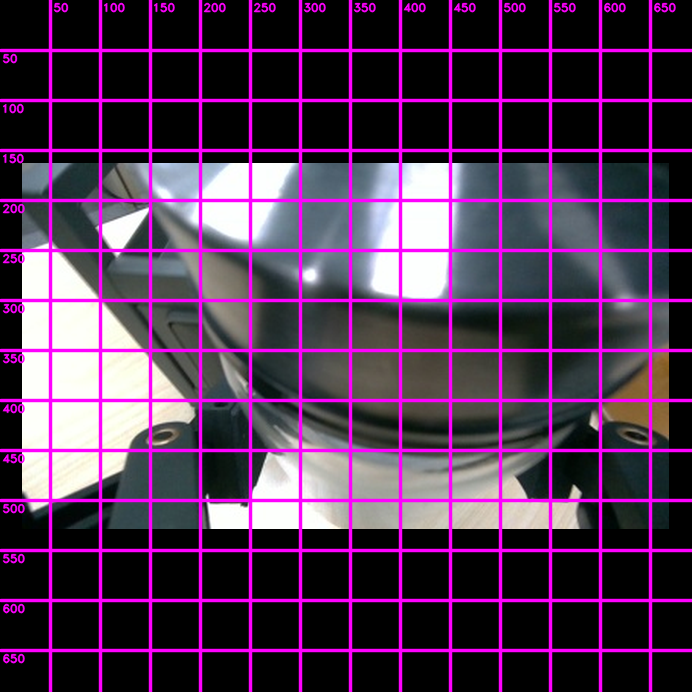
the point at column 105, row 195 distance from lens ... 157.7 cm.
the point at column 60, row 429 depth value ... 24.0 cm.
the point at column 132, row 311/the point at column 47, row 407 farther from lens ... The point at column 47, row 407.
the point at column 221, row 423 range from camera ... 7.3 cm.
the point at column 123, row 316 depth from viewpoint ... 17.0 cm.
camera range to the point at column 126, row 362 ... 27.3 cm.
